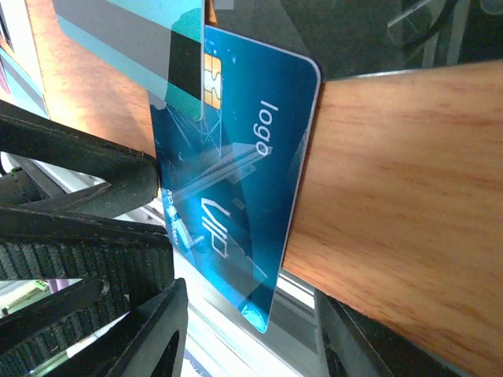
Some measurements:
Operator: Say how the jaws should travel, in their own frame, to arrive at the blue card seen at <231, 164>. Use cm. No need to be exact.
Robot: Travel 0 centimetres left, 4 centimetres up and 0 centimetres back.
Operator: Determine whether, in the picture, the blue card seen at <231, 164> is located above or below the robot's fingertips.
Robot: The blue card seen at <231, 164> appears above the robot's fingertips in the picture.
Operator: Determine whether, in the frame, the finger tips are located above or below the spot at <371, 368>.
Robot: In the frame, the finger tips are above the spot at <371, 368>.
